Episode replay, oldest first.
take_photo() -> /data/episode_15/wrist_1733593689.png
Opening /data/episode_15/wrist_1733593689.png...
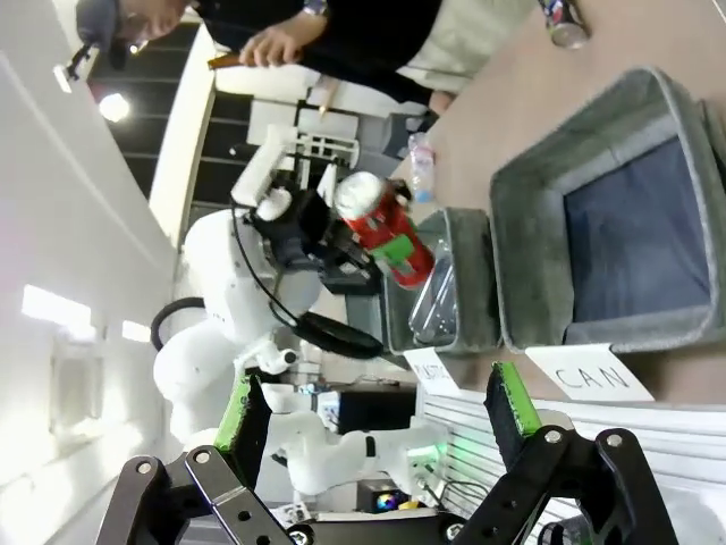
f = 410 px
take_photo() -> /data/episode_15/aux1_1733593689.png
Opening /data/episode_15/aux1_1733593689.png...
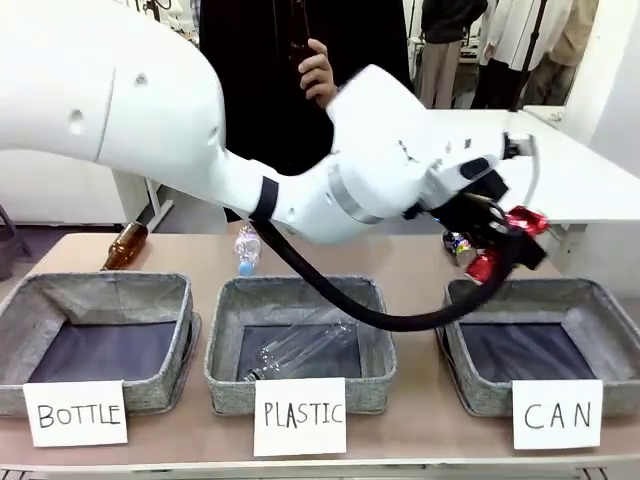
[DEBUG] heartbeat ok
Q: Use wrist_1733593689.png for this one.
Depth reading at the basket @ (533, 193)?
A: The depth of the basket @ (533, 193) is 45.6 centimetres.
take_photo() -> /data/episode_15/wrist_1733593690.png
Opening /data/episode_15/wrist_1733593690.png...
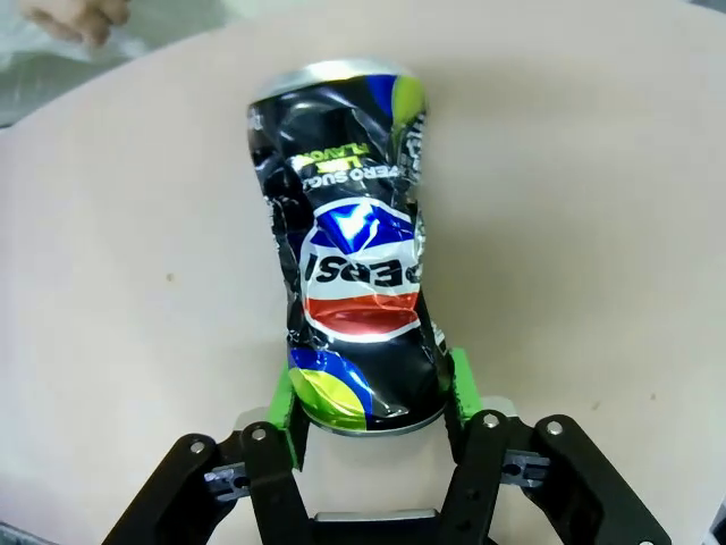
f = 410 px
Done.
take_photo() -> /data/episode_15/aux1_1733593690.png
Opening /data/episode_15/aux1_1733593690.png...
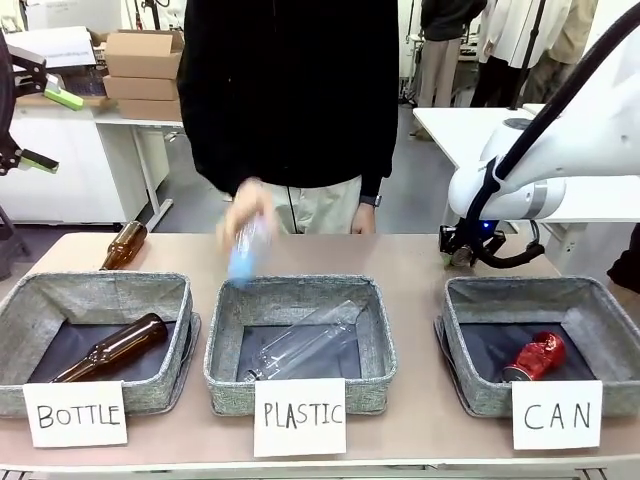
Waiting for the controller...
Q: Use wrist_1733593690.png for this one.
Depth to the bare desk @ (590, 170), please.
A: From the lens, the bare desk @ (590, 170) is about 13.5 centimetres away.
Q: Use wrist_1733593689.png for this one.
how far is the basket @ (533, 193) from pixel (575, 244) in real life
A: As the crow flies, pixel (575, 244) to the basket @ (533, 193) is 7.9 centimetres.
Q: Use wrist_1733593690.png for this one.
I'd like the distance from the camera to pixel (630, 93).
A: From the lens, pixel (630, 93) is about 12.7 centimetres away.
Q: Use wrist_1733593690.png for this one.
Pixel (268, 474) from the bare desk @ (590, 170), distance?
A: A string stretched from pixel (268, 474) to the bare desk @ (590, 170) would measure 14.7 centimetres.
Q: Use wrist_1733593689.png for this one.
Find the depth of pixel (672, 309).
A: Pixel (672, 309) sits 28.9 centimetres from the camera.
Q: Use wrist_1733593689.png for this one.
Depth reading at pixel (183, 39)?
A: Looking through the camera, pixel (183, 39) is about 414.1 centimetres away.
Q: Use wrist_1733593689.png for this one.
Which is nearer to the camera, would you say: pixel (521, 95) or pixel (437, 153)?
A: Depth-wise, of pixel (521, 95) and pixel (437, 153), the nearer is pixel (521, 95).
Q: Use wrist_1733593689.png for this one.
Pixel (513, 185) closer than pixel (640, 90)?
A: No.
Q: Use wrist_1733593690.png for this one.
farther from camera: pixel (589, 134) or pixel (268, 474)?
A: When pixel (589, 134) and pixel (268, 474) are compared by camera distance, the farther is pixel (589, 134).
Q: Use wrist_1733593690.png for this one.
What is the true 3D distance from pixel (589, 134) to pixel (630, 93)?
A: As the crow flies, pixel (589, 134) to pixel (630, 93) is 2.9 centimetres.
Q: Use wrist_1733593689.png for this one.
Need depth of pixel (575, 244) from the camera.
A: The z-distance from the camera to pixel (575, 244) is 44.2 centimetres.
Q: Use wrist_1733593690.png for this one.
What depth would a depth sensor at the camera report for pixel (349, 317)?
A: The distance from the camera to pixel (349, 317) comes out to 11.1 centimetres.
